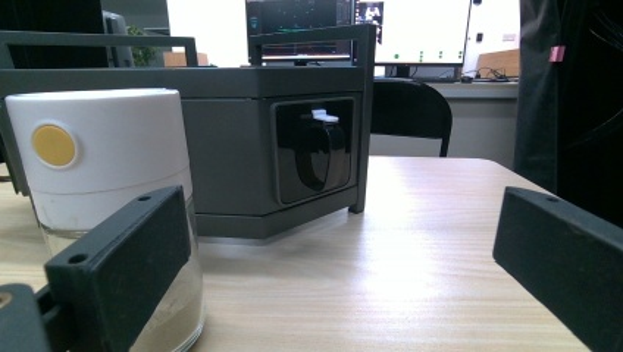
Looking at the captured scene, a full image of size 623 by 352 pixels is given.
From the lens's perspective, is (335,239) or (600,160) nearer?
(335,239)

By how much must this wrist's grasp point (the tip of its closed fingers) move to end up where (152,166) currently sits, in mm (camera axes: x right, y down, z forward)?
(-72, -10, 14)

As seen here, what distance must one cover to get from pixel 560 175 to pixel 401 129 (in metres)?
0.732

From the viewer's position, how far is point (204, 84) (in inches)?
7.91

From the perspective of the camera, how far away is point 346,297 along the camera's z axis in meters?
0.208

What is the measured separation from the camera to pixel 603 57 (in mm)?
1113

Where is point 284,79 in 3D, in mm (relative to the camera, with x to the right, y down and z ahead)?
(-17, -61, 201)

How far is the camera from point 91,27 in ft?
4.378

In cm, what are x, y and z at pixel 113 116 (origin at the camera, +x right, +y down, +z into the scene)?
(-7.1, -2.1, 11.4)

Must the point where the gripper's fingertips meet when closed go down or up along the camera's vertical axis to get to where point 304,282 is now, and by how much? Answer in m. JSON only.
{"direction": "down", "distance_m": 0.068}

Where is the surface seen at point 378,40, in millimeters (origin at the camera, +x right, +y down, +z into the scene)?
(379, -762, 1788)

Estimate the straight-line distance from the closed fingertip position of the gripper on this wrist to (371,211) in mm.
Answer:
241

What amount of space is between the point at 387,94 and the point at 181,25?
380.1cm

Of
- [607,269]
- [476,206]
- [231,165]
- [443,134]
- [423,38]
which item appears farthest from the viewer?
[423,38]

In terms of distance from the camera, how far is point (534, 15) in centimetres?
121.0

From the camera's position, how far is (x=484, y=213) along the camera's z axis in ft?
1.135

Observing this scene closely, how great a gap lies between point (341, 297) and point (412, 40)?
1.837m

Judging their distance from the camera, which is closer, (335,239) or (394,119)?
(335,239)

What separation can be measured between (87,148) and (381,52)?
1.884 m

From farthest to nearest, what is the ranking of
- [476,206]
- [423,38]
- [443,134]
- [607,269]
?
[423,38]
[443,134]
[476,206]
[607,269]

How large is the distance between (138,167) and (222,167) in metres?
0.093

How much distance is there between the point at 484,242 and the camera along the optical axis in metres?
0.279

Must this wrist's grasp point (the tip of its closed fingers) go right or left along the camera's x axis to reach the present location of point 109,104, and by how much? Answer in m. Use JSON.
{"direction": "left", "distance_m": 0.080}

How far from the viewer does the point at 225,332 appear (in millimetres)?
177

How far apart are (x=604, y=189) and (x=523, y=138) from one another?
0.318 m

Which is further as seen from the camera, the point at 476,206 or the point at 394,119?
the point at 394,119

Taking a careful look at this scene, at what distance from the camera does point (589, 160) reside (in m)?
1.160
